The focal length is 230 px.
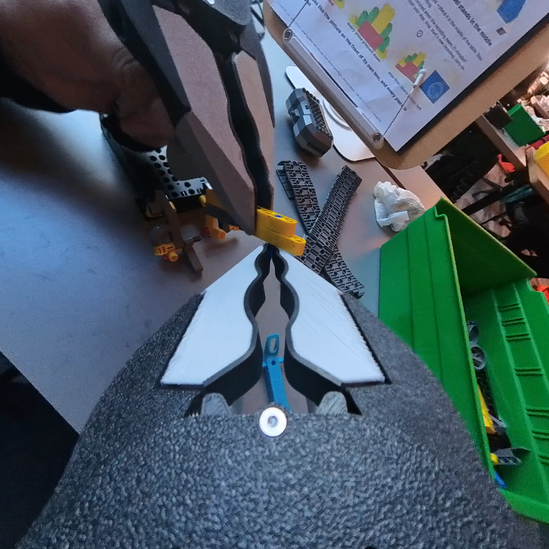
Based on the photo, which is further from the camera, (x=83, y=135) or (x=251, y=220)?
(x=83, y=135)

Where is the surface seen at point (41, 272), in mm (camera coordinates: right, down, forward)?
(-164, -1, 162)

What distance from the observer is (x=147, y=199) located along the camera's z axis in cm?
18.4

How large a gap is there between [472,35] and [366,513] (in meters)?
0.479

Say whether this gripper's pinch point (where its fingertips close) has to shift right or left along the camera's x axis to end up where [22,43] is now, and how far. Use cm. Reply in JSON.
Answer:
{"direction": "left", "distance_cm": 14.1}

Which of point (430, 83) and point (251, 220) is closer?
point (251, 220)

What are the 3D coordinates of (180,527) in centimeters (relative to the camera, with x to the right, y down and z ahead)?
(-1.6, 4.2, 3.8)

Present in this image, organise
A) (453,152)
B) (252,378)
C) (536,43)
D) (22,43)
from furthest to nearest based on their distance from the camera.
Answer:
(453,152) → (536,43) → (22,43) → (252,378)

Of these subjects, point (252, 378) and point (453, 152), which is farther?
point (453, 152)

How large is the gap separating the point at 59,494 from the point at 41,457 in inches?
9.11

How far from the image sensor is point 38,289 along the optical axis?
6.22 inches

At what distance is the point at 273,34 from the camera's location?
345mm

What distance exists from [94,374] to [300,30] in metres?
0.476

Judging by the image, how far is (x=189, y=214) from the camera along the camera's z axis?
0.762 feet

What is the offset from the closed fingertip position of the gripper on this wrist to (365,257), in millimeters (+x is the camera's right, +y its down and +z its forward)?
(134, -10, 184)

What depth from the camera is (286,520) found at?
0.127 feet

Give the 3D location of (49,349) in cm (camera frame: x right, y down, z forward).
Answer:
(-14.5, 4.9, 14.9)

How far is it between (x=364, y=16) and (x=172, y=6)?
1.140 ft

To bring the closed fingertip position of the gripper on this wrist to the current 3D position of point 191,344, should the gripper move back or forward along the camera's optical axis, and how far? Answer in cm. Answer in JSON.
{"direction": "back", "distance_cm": 7.8}

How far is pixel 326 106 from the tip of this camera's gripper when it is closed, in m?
0.439

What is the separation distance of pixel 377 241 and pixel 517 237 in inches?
86.37

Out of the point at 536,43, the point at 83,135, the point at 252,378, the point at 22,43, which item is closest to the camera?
the point at 252,378

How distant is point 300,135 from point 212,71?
0.254 metres

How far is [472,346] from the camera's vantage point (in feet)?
1.013

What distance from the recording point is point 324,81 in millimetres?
331

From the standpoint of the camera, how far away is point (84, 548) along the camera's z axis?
0.118ft

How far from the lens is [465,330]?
192mm
